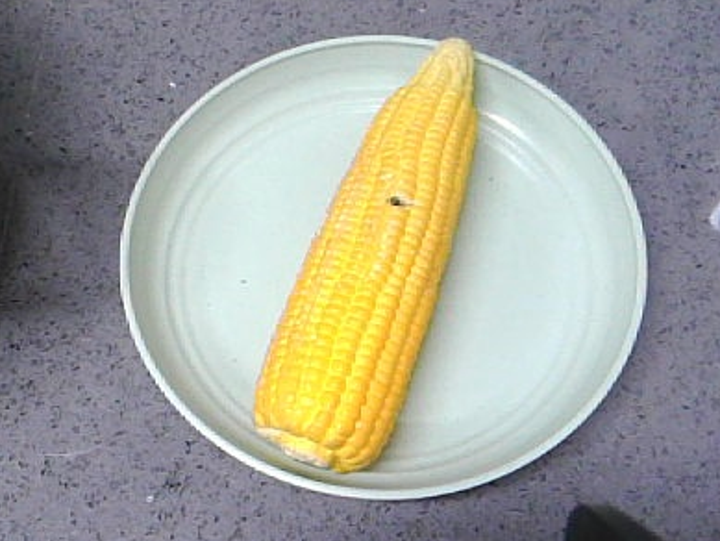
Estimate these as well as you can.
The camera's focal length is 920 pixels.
1. How far are the plate at (530,339) and the corn at (332,386) from each other? Roughly is fine.
9 centimetres
2. Width across the corn at (332,386), please. Roughly is fine.
5 centimetres
